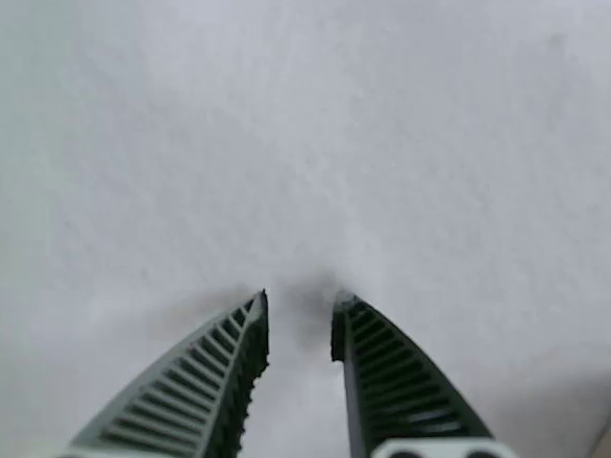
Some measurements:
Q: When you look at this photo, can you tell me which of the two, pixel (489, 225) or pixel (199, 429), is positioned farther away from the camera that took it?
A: pixel (489, 225)
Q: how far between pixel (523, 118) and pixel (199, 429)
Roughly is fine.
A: 105 millimeters
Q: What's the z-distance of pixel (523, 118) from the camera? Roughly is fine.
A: 124 millimeters
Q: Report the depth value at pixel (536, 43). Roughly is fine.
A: 118 millimeters
